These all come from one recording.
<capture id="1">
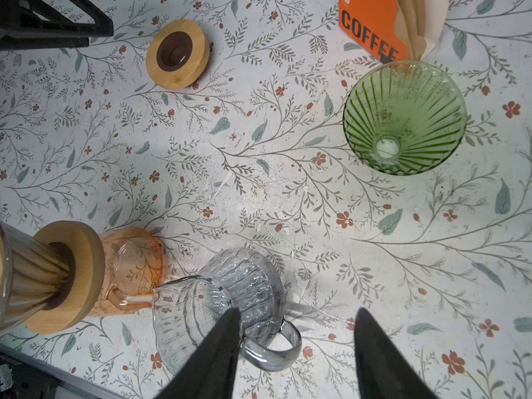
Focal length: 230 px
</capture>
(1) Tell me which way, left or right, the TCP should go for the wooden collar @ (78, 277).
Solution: Left
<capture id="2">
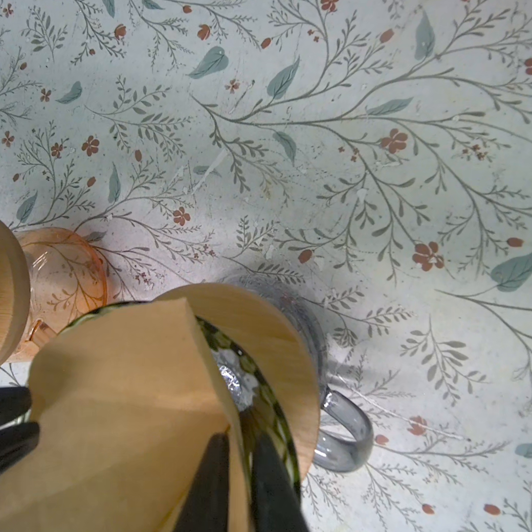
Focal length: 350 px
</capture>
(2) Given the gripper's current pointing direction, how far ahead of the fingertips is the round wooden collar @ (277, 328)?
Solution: About 2.2 inches
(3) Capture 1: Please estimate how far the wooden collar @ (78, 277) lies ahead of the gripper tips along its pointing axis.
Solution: About 3.9 inches
